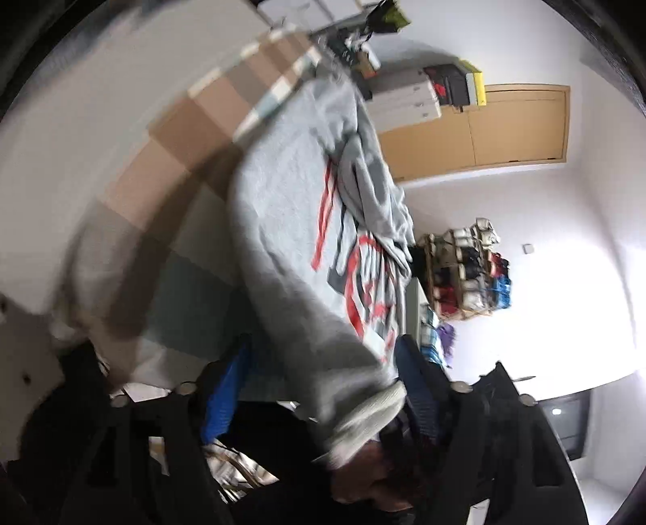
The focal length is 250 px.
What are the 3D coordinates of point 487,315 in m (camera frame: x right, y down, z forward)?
(1.194, 0.284, 1.485)

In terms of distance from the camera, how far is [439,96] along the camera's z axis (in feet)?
3.899

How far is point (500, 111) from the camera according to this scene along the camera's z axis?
1.323m

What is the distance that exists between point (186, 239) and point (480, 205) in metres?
2.422

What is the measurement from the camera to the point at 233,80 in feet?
0.702

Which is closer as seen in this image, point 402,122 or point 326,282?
point 326,282

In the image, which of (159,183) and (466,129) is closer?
(159,183)

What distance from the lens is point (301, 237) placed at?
11.29 inches

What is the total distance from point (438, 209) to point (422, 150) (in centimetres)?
58.6

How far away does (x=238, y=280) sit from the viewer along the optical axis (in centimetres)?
21.3

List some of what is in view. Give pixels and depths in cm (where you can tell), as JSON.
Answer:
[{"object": "ribbed hem", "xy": [371, 412]}, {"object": "shoe rack", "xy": [468, 271], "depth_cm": 148.8}]

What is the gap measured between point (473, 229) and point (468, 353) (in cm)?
91.4

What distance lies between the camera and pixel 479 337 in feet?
4.926

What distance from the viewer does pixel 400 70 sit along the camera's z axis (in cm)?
131.8

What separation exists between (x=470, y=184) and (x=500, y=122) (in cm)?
75.9

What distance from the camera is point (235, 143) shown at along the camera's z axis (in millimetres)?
221

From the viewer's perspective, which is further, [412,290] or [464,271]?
[464,271]

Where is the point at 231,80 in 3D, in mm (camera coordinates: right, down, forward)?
(-105, -228, 211)
